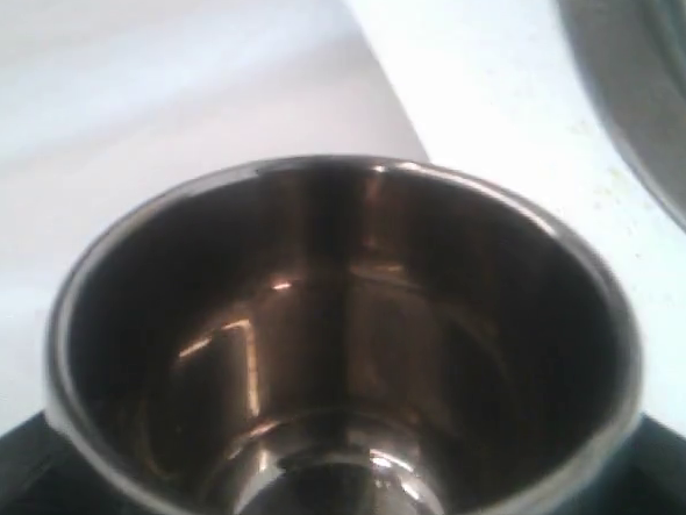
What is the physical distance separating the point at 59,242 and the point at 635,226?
18.25 inches

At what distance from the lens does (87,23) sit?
1.801ft

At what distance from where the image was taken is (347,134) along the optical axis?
22.98 inches

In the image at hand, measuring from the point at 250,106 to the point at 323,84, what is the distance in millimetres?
80

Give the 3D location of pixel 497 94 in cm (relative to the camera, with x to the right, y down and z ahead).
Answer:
(10.2, -10.8, 37.9)

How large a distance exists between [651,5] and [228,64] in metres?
0.44

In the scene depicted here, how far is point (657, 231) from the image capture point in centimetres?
30.6

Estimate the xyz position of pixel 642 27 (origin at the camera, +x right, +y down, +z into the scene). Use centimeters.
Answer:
(11.1, -8.6, 21.3)

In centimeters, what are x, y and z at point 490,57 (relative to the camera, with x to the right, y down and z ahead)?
(9.5, -12.9, 36.8)

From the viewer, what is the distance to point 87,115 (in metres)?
0.54

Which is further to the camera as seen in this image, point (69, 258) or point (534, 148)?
point (69, 258)

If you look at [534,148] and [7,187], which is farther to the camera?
[7,187]

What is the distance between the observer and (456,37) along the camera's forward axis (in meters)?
0.39

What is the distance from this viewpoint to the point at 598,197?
0.34m

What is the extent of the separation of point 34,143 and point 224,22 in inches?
8.61

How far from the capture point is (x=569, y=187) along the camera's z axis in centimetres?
35.7

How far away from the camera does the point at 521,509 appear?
0.207ft

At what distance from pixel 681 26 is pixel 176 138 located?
1.474ft

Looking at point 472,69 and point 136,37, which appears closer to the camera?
point 472,69

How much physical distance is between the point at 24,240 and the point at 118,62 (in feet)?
0.62

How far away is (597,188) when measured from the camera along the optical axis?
334 mm
